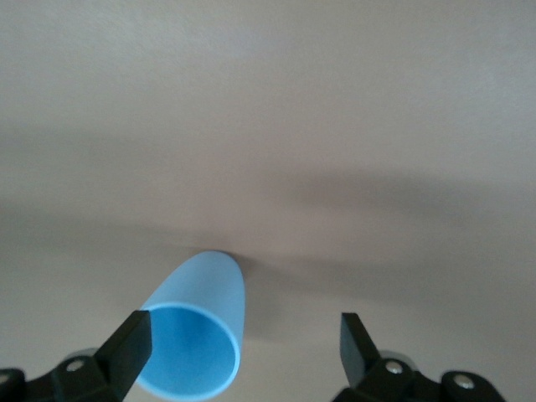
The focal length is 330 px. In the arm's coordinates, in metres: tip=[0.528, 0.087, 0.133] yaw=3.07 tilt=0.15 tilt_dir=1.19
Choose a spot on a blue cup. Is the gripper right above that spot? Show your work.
Blue cup: at (196, 307)
Spot straight below the gripper: (263, 229)
Offset right in the image ≈ -0.037 m
Offset up in the image ≈ -0.016 m
Image right, in the arm's axes = (cos(yaw), sin(yaw)) = (cos(3.07), sin(3.07)) = (-0.997, 0.072)
Image up, in the arm's axes = (-sin(yaw), cos(yaw)) = (-0.072, -0.997)
Move = offset right × image right + offset up × image up = -0.037 × (-0.997, 0.072) + (-0.016) × (-0.072, -0.997) = (0.038, 0.013) m
New position = tip + move = (0.528, 0.087) + (0.038, 0.013) = (0.566, 0.100) m
Distance to move = √(0.038² + 0.013²) = 0.040 m
Lined up (within 0.02 m)? 0.040 ≥ 0.02, so no
